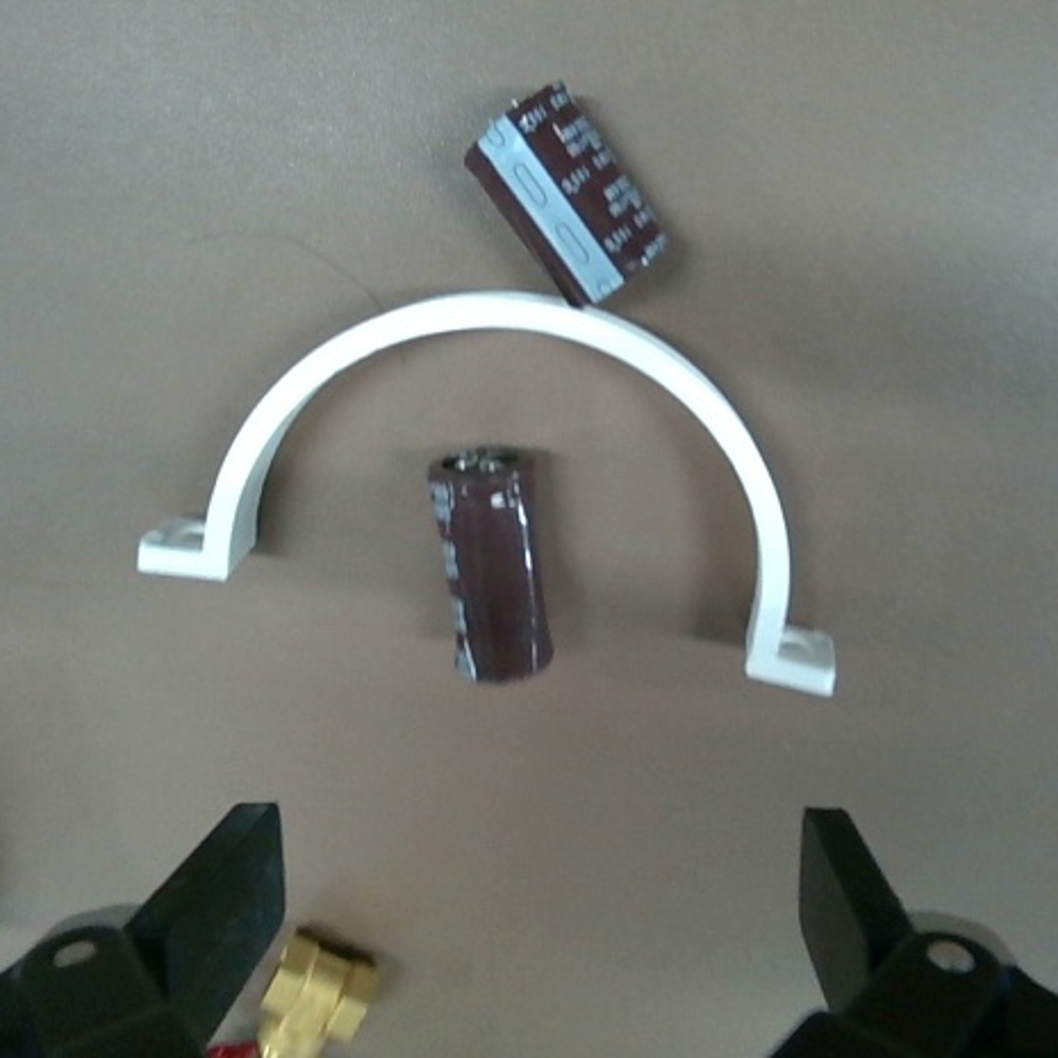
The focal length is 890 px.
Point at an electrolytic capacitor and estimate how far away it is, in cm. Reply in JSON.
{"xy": [497, 565], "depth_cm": 23.8}
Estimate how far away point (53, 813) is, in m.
0.298
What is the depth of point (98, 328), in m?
0.242
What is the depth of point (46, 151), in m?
0.227
